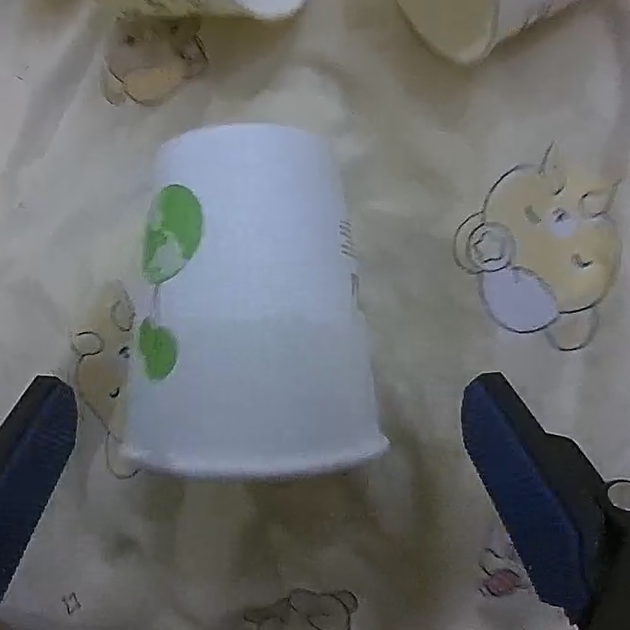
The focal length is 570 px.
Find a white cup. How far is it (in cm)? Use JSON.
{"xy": [249, 299], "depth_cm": 12.3}
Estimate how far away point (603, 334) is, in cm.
13.6
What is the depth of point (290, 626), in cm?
16.2
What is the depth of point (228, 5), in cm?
17.5
